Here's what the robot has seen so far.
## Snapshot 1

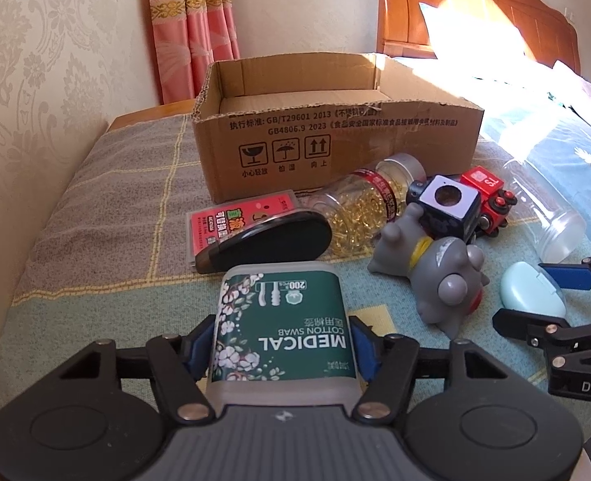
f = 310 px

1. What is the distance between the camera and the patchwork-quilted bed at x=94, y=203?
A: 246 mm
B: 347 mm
A
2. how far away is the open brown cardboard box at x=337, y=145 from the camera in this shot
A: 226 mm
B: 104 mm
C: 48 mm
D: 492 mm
A
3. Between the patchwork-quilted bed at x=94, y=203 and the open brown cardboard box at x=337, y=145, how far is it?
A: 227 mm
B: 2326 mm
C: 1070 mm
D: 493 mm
A
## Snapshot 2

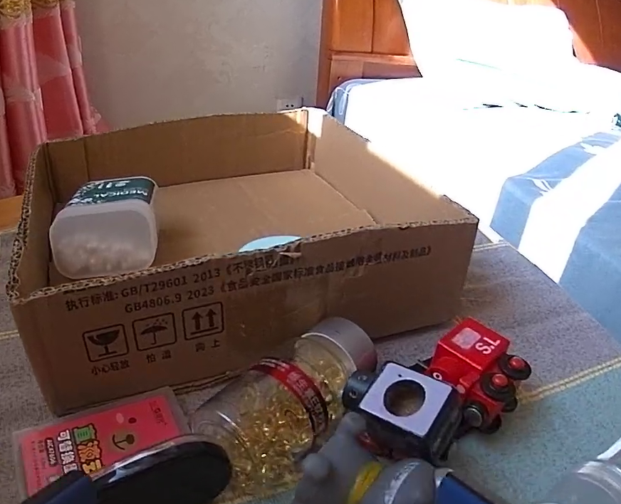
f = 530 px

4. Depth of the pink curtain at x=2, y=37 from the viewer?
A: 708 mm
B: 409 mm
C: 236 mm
A
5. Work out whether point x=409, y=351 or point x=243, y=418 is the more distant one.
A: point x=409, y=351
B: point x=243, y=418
A
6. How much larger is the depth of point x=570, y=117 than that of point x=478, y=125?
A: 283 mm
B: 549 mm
A
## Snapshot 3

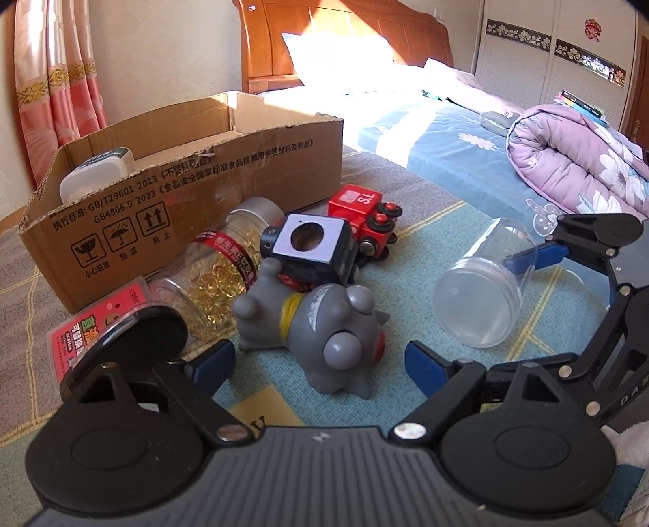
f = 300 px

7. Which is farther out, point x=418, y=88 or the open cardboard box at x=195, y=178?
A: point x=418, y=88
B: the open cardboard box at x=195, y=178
A
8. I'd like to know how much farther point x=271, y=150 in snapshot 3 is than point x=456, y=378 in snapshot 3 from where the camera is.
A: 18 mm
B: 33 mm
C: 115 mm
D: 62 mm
C
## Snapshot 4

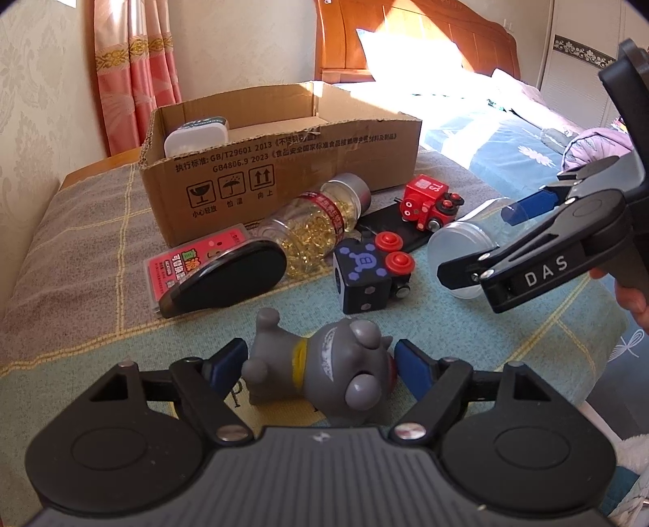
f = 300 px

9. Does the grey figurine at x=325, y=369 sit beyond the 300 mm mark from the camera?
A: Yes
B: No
B
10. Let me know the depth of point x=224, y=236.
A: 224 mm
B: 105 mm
A
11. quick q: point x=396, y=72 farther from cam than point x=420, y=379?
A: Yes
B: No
A
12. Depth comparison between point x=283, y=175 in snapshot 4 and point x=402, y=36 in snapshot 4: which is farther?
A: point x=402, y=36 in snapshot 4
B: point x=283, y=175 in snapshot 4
A
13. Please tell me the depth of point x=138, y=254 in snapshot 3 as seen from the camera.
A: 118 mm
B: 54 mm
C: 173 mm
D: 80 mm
C
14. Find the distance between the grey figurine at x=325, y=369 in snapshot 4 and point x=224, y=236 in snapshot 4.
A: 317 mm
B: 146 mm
B
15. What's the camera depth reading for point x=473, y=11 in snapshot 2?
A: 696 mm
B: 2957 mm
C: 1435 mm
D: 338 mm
C
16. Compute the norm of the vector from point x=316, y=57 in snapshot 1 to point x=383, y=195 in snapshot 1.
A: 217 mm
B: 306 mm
B
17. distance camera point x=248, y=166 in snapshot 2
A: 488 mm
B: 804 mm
A
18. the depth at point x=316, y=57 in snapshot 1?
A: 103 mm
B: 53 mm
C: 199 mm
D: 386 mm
D
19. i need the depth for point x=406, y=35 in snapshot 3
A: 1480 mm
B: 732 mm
A
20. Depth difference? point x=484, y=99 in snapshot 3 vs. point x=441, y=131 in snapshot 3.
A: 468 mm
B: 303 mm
B
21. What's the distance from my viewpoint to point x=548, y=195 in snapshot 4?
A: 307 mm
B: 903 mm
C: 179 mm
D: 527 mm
C
